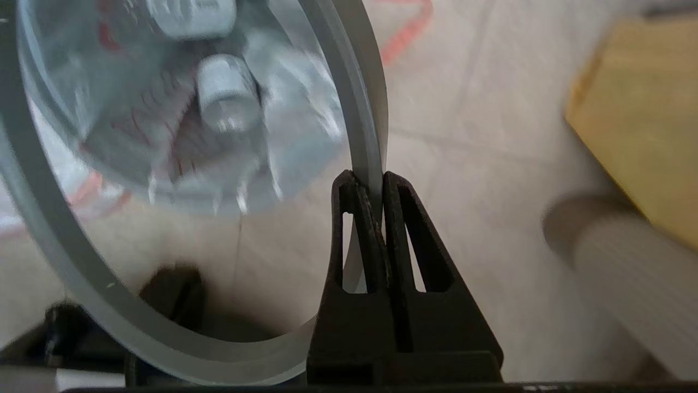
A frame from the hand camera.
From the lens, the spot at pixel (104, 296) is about 22 cm away.
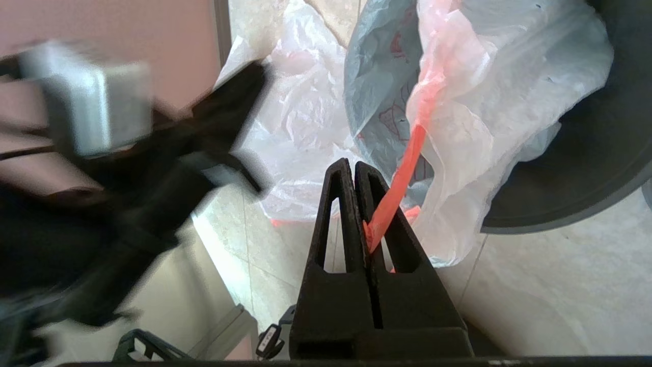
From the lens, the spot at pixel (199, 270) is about 112 cm away.
